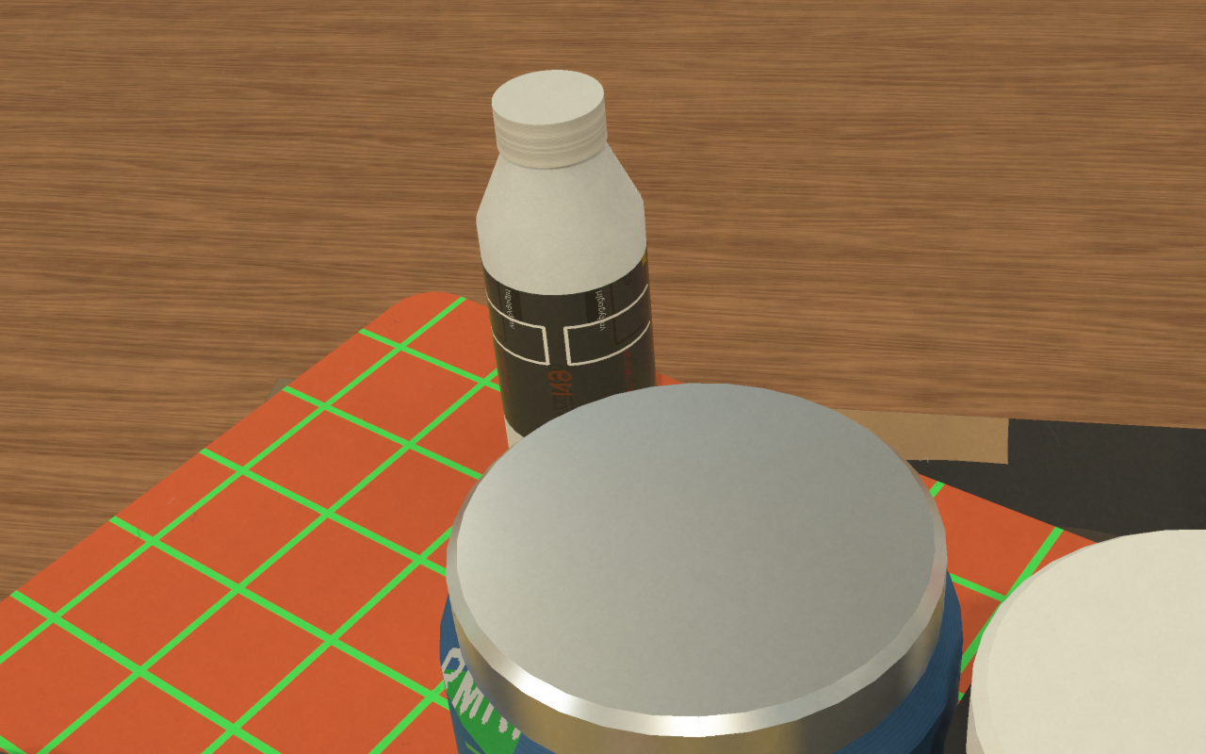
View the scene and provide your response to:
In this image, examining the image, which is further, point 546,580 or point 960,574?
point 960,574

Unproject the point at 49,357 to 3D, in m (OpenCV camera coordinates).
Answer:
(-0.640, -0.022, 1.895)

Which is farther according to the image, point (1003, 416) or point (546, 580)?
point (1003, 416)

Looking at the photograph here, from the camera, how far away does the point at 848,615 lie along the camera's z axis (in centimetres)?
25.1

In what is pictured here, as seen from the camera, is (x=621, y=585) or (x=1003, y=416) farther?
(x=1003, y=416)

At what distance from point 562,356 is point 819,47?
1979 millimetres

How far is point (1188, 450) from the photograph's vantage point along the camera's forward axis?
48.3 cm

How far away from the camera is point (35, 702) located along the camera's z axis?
438 millimetres

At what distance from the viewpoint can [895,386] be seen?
5.702 ft

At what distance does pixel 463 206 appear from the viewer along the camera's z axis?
82.15 inches

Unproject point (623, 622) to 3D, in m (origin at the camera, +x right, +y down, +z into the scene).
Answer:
(0.003, 0.038, 0.253)

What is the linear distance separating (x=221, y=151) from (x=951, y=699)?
6.876 feet

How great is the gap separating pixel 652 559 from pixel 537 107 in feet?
0.645

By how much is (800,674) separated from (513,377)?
241mm

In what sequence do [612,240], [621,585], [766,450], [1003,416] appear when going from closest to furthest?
[621,585] → [766,450] → [612,240] → [1003,416]

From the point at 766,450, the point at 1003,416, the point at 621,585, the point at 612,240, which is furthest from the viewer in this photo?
the point at 1003,416

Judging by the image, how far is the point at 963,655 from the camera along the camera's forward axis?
42.7 centimetres

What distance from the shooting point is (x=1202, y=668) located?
0.223 metres

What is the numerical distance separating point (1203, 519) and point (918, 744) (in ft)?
0.779

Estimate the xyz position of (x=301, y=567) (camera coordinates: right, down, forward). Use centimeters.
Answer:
(-8.7, 5.5, 47.2)

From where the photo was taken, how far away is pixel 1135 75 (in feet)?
7.292

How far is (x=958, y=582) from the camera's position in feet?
1.469

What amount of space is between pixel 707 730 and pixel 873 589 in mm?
37
